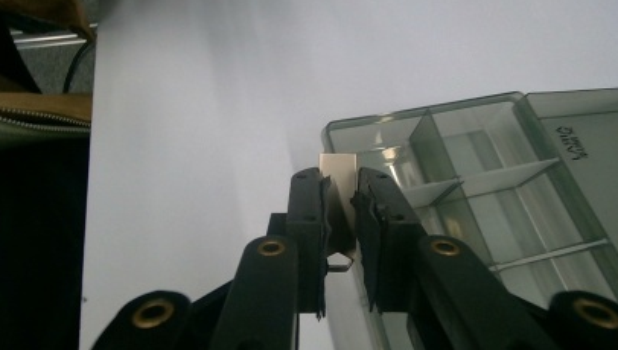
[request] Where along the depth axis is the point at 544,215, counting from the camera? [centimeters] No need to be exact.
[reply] 21 centimeters
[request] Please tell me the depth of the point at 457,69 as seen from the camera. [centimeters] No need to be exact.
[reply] 27 centimeters
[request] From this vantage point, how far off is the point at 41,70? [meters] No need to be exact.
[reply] 1.10 meters
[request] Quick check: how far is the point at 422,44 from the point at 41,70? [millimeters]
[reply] 1309 millimeters
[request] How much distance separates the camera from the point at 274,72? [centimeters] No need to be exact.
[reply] 26 centimeters
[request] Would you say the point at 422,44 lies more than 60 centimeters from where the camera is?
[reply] no
